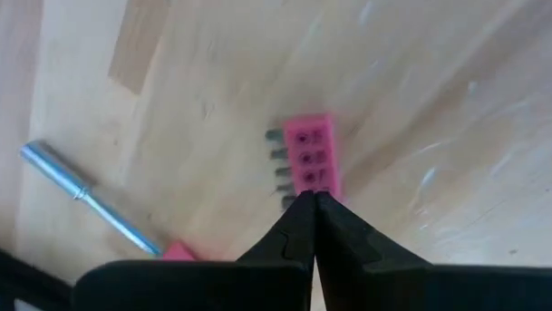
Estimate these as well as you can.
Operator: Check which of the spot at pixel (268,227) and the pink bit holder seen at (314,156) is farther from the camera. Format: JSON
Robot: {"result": "spot at pixel (268,227)"}
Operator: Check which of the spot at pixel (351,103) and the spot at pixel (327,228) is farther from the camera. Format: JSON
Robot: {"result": "spot at pixel (351,103)"}
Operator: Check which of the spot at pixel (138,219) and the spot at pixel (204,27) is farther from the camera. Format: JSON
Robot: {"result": "spot at pixel (138,219)"}
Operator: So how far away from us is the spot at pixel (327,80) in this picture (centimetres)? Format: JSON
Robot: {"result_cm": 10.6}
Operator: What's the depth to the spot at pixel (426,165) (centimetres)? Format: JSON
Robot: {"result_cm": 11.4}
